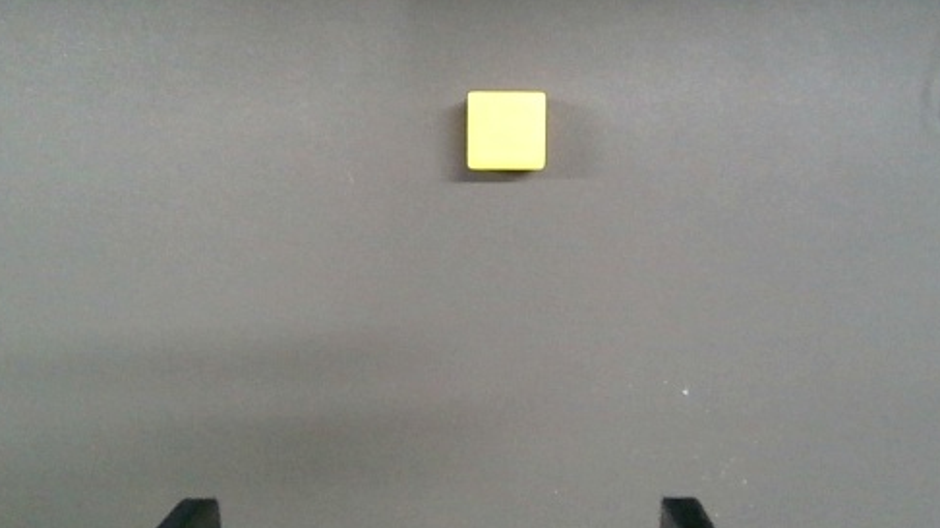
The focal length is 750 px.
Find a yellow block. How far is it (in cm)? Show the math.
Location: (505, 120)
Opposite edges: (506, 91), (506, 169)
Apparent size = 169 - 91 = 78 px
Physical size ≈ 4.9 cm
Distance = focal length × physical size / apparent size = 750 × 4.9 / 78 = 47.1 cm
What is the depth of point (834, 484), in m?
0.57
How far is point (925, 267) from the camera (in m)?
0.54
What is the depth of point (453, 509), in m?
0.58
